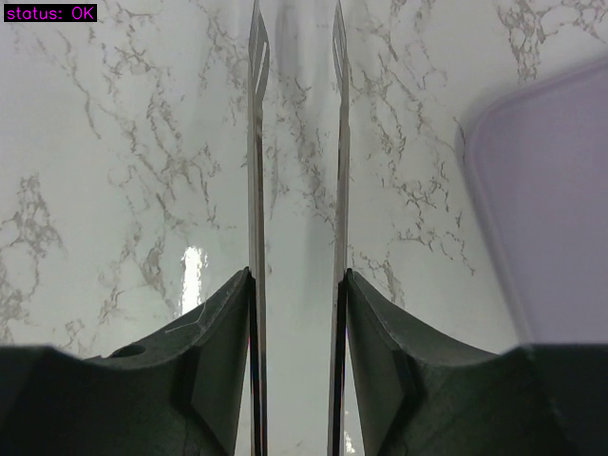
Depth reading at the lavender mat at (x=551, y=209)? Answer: 226 mm
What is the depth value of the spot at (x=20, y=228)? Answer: 231 mm
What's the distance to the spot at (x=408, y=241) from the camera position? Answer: 230 mm
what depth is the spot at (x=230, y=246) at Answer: 231 mm
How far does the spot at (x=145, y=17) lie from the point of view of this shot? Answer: 225 mm
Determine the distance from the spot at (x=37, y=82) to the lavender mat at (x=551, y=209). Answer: 327 mm
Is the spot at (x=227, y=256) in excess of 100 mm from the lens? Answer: yes
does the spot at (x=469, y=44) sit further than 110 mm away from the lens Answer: yes
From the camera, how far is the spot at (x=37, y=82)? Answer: 227 mm
